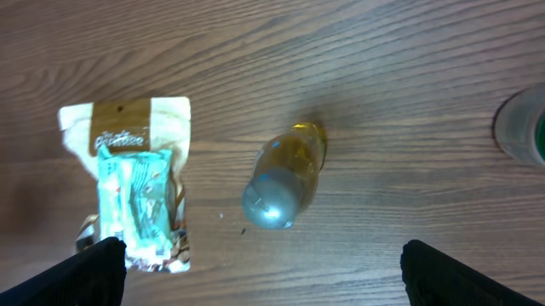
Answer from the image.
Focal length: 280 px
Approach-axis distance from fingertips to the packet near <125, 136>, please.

Approximately 0.210 meters

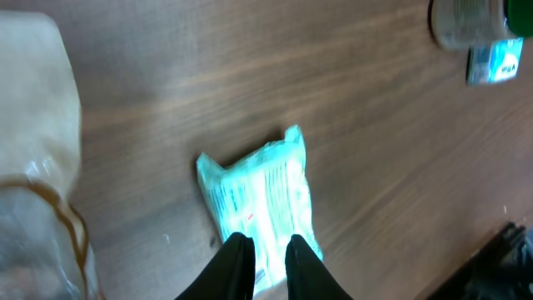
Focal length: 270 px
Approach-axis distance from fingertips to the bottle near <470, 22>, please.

Approximately 0.183 meters

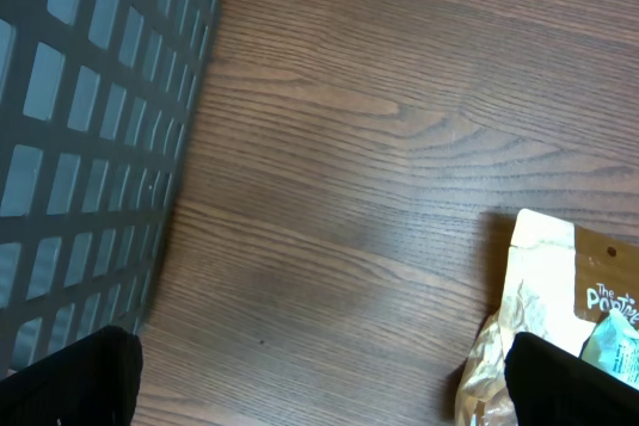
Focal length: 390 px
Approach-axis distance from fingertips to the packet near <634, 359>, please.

Approximately 0.103 meters

